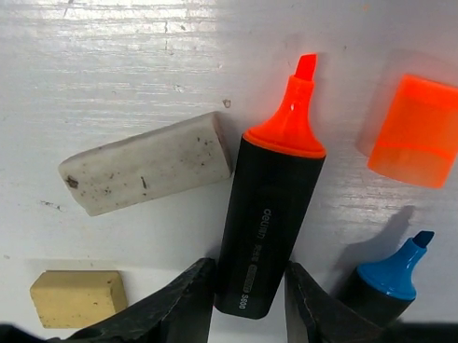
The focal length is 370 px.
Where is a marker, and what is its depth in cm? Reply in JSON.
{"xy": [282, 156], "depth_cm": 11.2}
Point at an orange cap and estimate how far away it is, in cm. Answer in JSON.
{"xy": [431, 116], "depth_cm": 11.1}
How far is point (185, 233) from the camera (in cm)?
14.2
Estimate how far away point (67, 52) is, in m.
0.111
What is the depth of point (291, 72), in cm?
11.4
